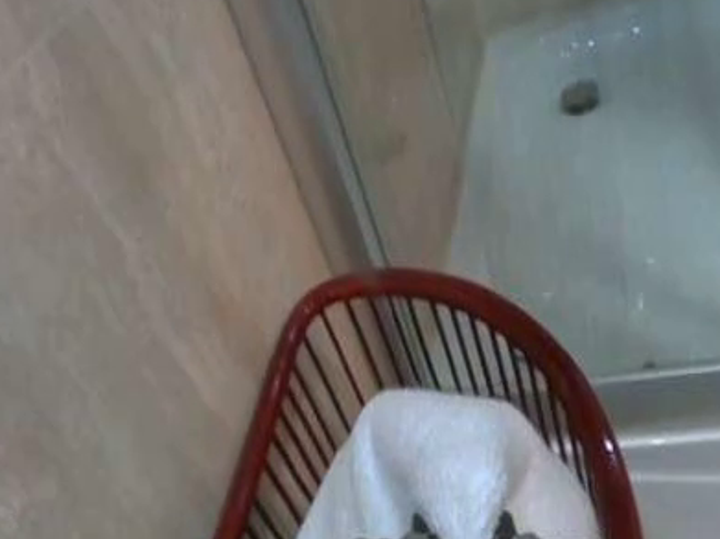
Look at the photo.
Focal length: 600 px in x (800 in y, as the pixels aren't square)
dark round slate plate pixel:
no dark round slate plate visible
